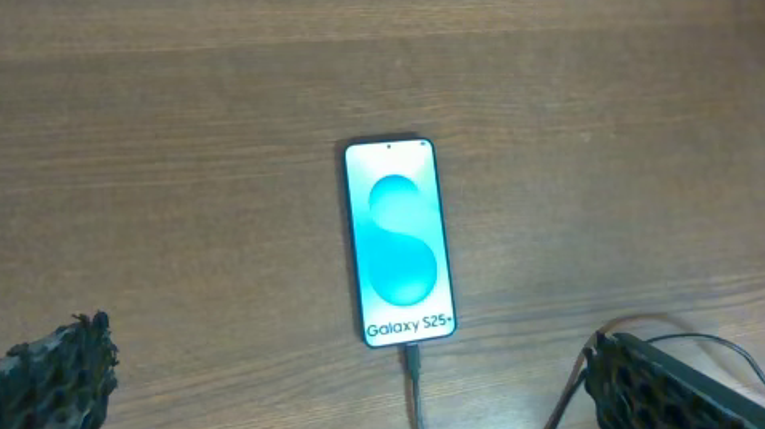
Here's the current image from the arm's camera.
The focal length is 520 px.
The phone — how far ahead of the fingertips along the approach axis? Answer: Ignoring sideways offset, the phone is ahead of the fingertips along the tool axis by 11.1 in.
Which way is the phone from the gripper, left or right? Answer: In the photo, the phone is found to the right of the gripper.
